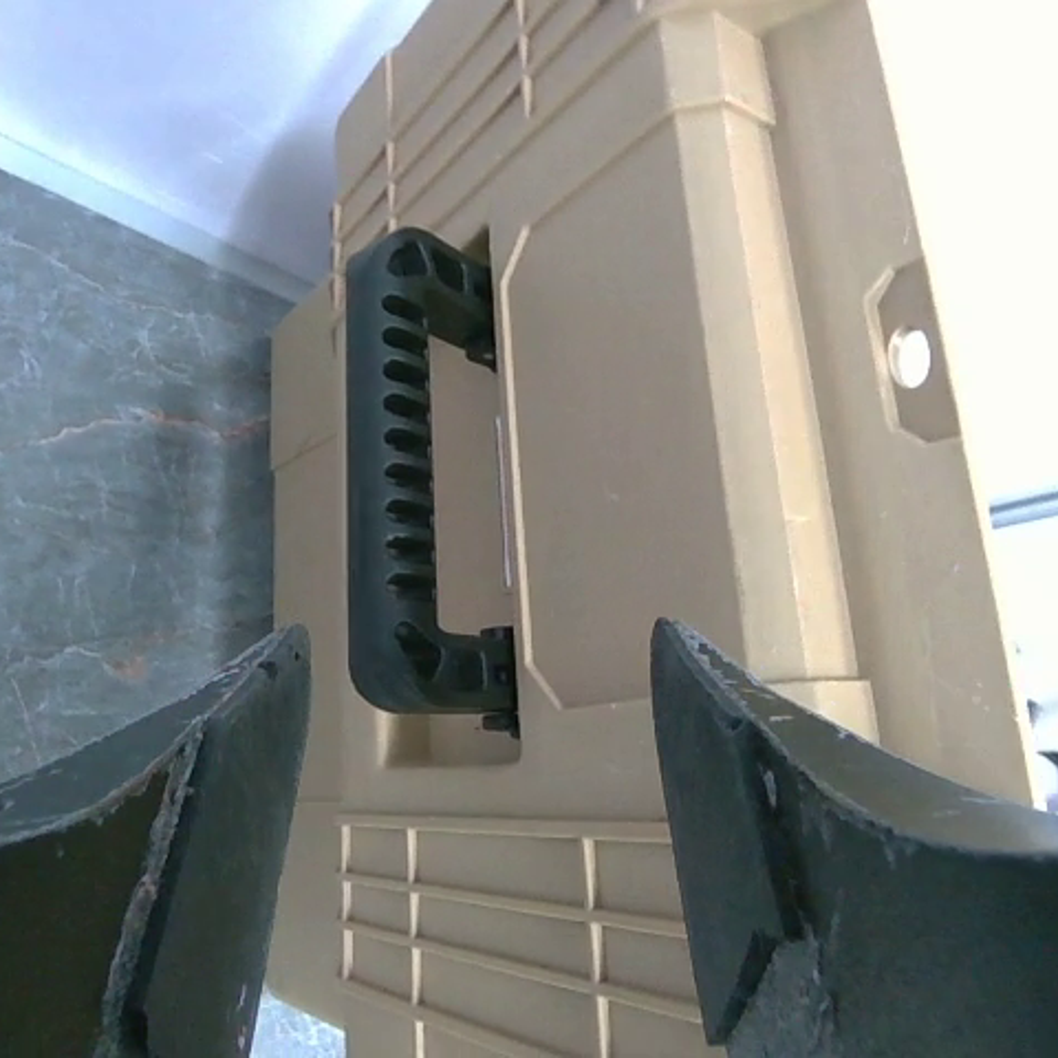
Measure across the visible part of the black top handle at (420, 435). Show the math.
Real size ≈ 13.6 cm
Edge pixels: (411, 229), (433, 712)
Size in pixels = √((433 − 411)² + (712 − 229)²) = 484 px
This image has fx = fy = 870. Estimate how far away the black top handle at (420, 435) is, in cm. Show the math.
Distance from the camera = focal length × real size / size in pixels = 870 × 13.6 / 484 = 24.4 cm
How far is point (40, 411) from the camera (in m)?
0.47
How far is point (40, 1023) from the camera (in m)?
0.06
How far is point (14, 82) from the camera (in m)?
0.47
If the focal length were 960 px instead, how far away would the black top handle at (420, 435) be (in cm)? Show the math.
Distance from the camera = focal length × real size / size in pixels = 960 × 13.6 / 484 = 27.0 cm
